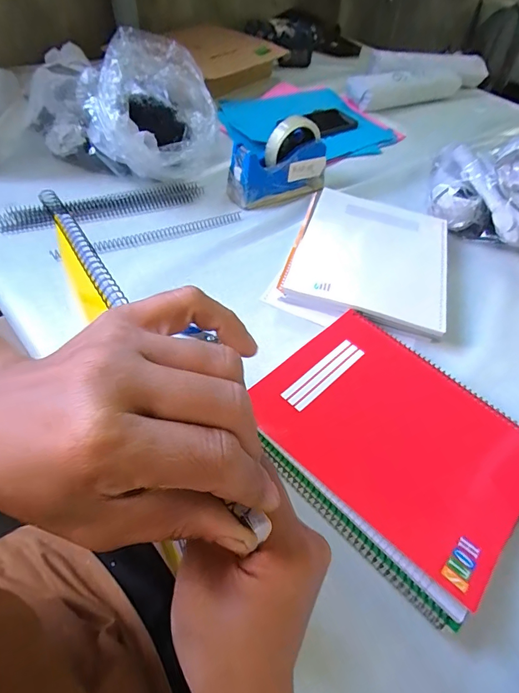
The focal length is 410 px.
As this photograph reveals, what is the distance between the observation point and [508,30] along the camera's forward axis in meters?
1.324

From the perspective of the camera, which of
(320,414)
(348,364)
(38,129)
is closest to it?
(320,414)

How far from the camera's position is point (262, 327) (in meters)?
0.502

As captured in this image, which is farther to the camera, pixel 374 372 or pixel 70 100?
pixel 70 100

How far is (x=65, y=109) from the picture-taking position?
0.619 metres

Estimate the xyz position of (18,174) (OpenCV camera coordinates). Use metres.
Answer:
(-0.384, -0.274, 0.647)

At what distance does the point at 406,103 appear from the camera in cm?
91.4

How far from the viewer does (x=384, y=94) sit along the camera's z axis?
0.897m

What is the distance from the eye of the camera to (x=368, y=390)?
423mm

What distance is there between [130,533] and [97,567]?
1.166ft

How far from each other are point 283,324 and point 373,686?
346 millimetres

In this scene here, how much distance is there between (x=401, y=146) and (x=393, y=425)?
0.662m

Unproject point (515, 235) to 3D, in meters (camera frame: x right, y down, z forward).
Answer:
(0.373, -0.161, 0.590)

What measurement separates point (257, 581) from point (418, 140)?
91.2 cm

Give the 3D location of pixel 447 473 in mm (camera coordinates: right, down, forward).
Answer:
(172, 116, 372)

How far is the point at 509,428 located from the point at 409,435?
10.4cm

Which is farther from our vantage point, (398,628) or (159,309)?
(398,628)

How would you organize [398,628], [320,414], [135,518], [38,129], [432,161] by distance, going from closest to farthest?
[135,518], [398,628], [320,414], [38,129], [432,161]

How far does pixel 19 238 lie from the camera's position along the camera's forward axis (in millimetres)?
549

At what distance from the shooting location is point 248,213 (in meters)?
0.640

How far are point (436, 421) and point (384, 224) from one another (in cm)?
32.7

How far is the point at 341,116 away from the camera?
0.935 metres

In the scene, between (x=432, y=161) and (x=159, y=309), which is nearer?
(x=159, y=309)
